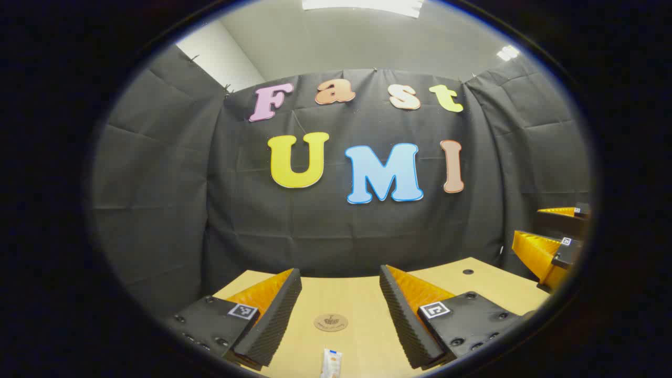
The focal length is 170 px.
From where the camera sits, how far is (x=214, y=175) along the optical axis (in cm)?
92.0

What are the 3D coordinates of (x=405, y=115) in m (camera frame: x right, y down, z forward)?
(0.425, -0.555, 0.885)

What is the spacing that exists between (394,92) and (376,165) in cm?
62.9

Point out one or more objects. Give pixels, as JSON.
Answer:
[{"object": "wooden desktop", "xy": [363, 336]}, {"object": "round brown coaster", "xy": [331, 322]}]

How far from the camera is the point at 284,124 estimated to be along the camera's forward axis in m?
0.939

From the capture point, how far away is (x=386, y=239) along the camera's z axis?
0.859 m

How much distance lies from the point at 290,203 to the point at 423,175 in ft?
2.529

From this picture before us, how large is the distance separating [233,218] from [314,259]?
1.902 ft

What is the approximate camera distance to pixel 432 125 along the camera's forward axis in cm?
85.9

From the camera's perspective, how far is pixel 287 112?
945 mm

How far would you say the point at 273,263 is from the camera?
34.68 inches

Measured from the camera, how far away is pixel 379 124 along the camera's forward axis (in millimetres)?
909

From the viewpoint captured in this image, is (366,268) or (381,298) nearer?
(381,298)

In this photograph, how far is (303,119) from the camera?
934 millimetres

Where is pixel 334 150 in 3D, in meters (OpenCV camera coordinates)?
(-0.020, -0.273, 0.911)

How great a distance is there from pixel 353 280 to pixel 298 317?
0.339m

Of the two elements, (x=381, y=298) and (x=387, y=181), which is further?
(x=387, y=181)
